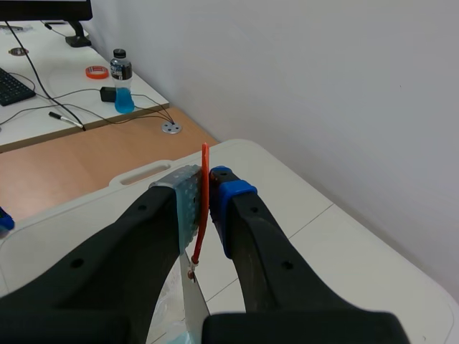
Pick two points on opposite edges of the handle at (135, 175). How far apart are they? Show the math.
True size ≈ 12.8 cm
Edge pixels: (110, 185), (171, 161)
Apparent size = √((171 − 110)² + (185 − 161)²) = 66 px
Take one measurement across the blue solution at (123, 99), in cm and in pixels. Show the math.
True size ≈ 9.1 cm
Edge pixels: (121, 87), (126, 113)
Apparent size = √((126 − 121)² + (113 − 87)²) = 26 px
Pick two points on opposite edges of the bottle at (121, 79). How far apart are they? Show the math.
True size ≈ 22.3 cm
Edge pixels: (118, 48), (126, 112)
Apparent size = √((126 − 118)² + (112 − 48)²) = 64 px
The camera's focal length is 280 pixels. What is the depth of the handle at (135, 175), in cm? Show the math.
Distance from the camera = focal length × true size / apparent size = 280 × 12.8 / 66 = 54.3 cm
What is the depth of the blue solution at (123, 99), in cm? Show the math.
Distance from the camera = focal length × true size / apparent size = 280 × 9.1 / 26 = 98.0 cm
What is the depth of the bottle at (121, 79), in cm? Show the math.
Distance from the camera = focal length × true size / apparent size = 280 × 22.3 / 64 = 97.6 cm
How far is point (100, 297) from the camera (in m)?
0.06
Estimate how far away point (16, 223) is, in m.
0.42
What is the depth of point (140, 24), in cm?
110.0
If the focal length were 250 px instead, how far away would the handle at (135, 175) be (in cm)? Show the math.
Distance from the camera = focal length × true size / apparent size = 250 × 12.8 / 66 = 48.5 cm
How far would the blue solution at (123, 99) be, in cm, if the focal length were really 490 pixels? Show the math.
Distance from the camera = focal length × true size / apparent size = 490 × 9.1 / 26 = 171.5 cm
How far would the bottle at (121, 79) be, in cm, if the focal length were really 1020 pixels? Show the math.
Distance from the camera = focal length × true size / apparent size = 1020 × 22.3 / 64 = 355.4 cm
